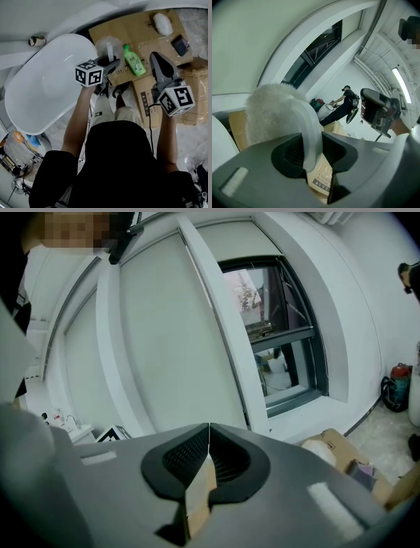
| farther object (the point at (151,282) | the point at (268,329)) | the point at (268,329) |
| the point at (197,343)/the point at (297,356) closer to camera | the point at (197,343) |
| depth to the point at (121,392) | 68.8cm |
